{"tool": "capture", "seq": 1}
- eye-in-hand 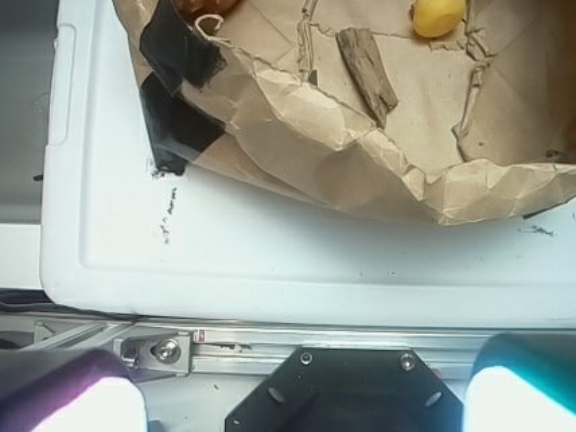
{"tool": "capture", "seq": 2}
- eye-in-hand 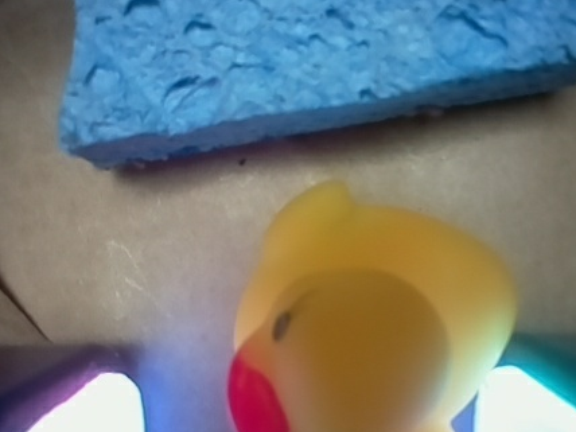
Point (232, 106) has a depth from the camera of 0.060 metres.
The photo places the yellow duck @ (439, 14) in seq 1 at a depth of 0.265 metres.
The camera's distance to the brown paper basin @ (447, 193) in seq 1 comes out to 0.167 metres.
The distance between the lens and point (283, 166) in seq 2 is 0.071 metres.
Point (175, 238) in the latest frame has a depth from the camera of 0.071 metres.
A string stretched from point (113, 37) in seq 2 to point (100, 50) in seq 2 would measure 0.003 metres.
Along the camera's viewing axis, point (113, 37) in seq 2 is 0.062 metres out.
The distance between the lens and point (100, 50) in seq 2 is 0.062 metres.
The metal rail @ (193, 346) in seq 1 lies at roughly 0.280 metres from the camera.
